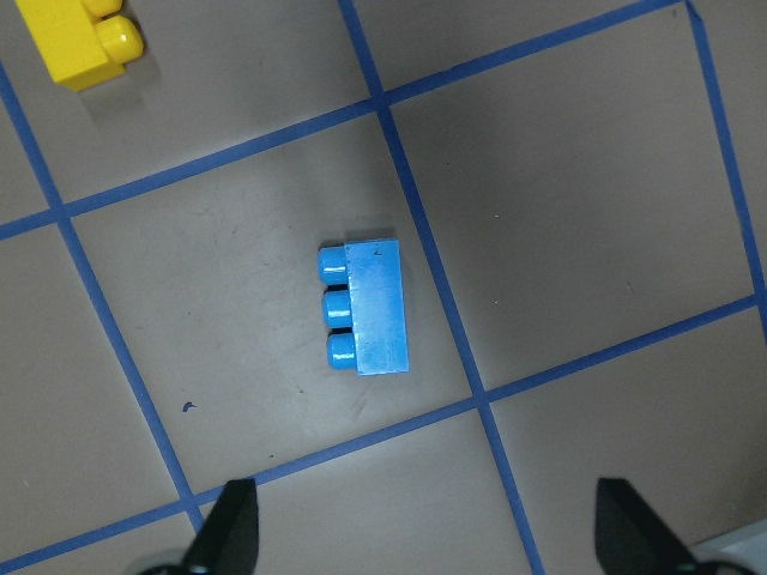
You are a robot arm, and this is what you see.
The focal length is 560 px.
**Question:** Quick one: gripper-relative move to the blue block @ (368,308), all three components (mm)? Digits only. Count right and up and forward as positive.
**Answer:** [-27, +19, +231]

